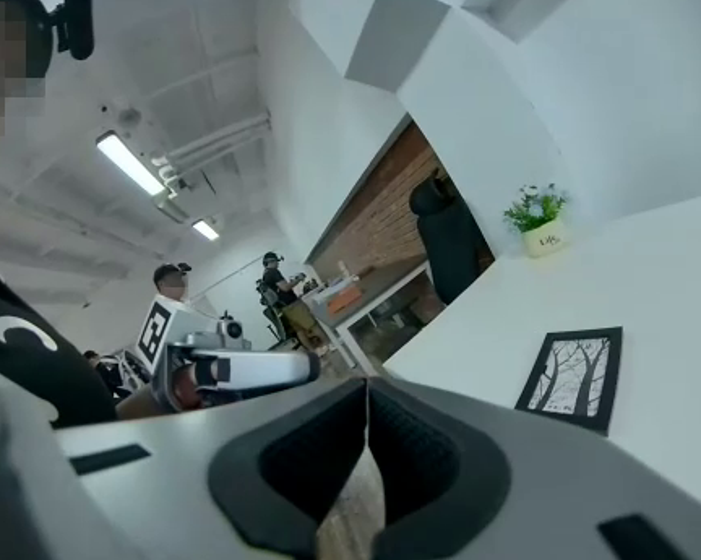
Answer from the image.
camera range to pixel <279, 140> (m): 2.45
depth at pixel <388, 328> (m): 2.84
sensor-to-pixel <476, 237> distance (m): 0.90
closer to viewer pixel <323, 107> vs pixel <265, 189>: pixel <323, 107>
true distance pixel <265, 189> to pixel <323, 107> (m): 3.40
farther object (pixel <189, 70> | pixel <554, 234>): pixel <189, 70>
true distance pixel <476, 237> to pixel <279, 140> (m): 2.45
